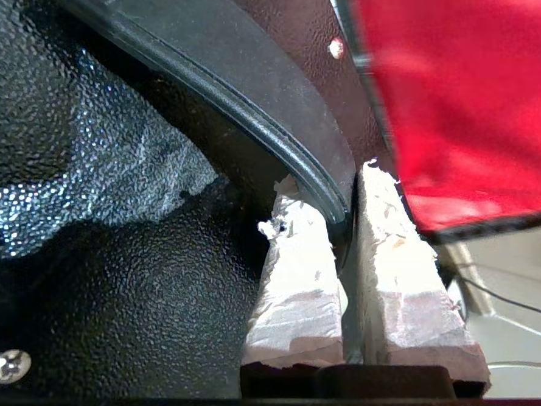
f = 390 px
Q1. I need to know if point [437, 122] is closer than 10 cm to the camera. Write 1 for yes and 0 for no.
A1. 0

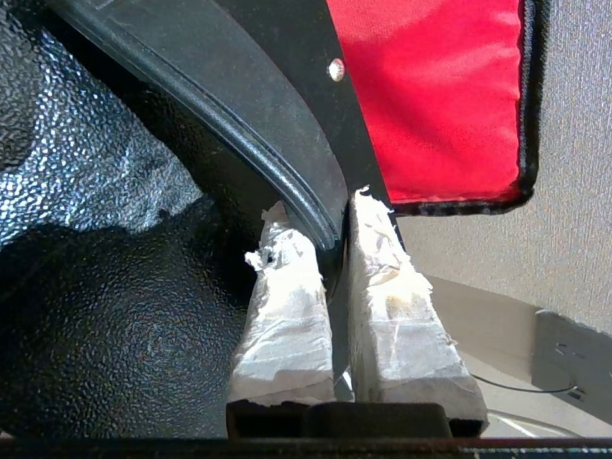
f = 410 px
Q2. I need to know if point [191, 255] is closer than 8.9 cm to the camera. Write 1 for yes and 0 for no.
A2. 0

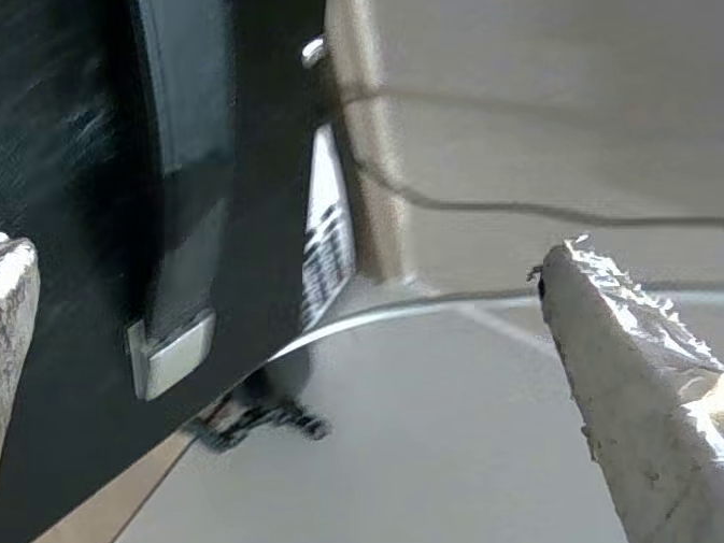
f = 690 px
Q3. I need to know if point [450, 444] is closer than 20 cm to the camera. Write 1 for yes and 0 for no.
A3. 0

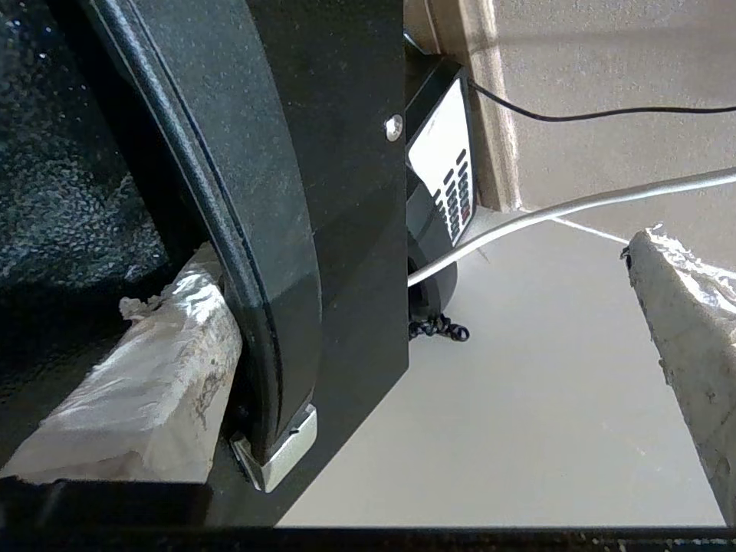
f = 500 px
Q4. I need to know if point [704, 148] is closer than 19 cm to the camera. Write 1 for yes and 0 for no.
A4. 0

